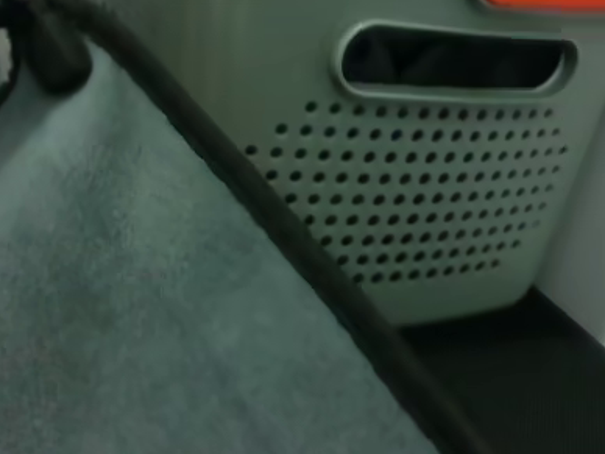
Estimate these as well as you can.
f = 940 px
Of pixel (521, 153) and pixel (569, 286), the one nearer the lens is pixel (521, 153).
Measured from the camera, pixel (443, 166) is 40.3 centimetres away.
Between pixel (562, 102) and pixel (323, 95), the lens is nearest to pixel (323, 95).
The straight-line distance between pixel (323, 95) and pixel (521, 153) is 11.2 centimetres.
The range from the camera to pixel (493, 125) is 40.2 centimetres.
